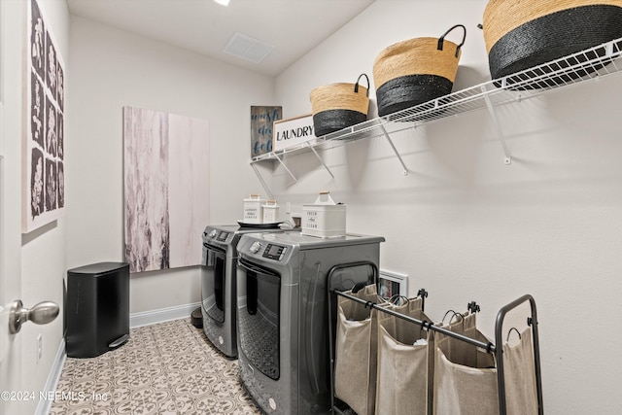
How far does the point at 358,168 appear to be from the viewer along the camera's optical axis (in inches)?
94.7

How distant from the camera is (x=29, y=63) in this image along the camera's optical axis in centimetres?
129

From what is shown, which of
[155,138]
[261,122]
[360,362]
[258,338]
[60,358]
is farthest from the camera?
[261,122]

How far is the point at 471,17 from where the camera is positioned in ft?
5.45

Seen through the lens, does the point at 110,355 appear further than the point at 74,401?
Yes

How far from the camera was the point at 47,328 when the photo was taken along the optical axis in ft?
5.81

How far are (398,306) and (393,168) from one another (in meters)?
1.04

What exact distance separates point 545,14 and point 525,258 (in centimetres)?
102

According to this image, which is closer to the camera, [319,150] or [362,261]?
[362,261]

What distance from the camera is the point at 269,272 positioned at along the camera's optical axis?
5.30 ft

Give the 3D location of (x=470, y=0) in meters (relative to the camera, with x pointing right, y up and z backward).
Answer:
(0.88, 1.14, -1.67)

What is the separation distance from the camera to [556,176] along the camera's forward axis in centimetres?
135

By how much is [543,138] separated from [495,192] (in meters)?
0.32

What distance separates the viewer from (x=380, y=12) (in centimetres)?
224

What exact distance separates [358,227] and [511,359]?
4.83ft

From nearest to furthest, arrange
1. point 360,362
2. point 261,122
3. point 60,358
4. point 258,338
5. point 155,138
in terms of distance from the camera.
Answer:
point 360,362
point 258,338
point 60,358
point 155,138
point 261,122

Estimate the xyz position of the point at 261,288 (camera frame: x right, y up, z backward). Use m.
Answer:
(-0.27, -0.45, -1.69)

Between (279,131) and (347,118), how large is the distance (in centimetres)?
115

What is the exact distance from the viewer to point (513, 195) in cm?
148

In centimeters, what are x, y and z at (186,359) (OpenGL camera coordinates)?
(-93, -113, -225)

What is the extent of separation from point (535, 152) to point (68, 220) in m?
3.29

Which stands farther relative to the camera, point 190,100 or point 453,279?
point 190,100

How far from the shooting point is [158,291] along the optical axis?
295cm
